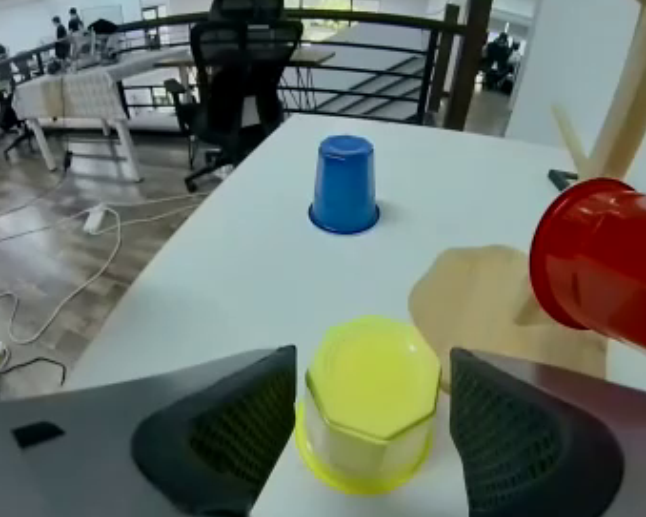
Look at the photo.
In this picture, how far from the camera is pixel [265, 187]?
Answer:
approximately 33.8cm
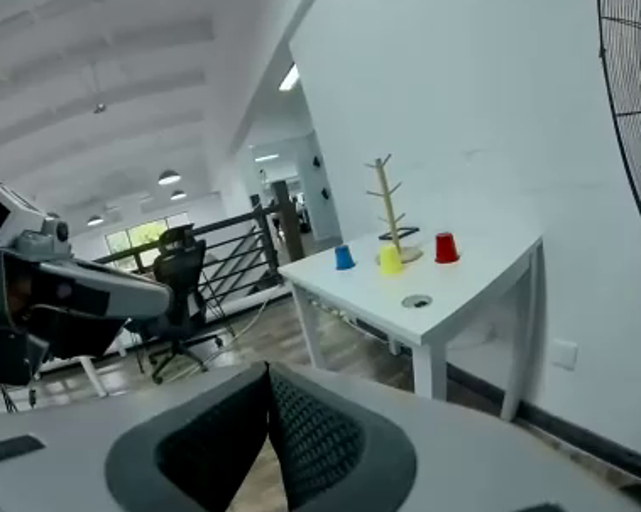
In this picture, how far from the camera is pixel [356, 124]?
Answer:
approximately 125.7cm
